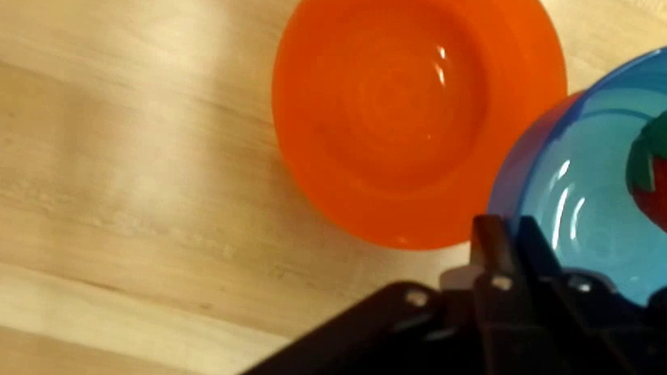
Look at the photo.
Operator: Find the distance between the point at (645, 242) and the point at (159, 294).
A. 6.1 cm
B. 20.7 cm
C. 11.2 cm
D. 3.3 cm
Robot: B. 20.7 cm
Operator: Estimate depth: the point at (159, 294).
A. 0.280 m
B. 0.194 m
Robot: A. 0.280 m
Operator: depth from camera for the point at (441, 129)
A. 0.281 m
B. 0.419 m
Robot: A. 0.281 m
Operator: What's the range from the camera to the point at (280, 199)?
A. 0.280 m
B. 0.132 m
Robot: A. 0.280 m
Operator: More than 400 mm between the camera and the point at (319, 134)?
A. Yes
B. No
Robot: B. No
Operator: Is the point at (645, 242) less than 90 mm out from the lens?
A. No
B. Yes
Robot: A. No
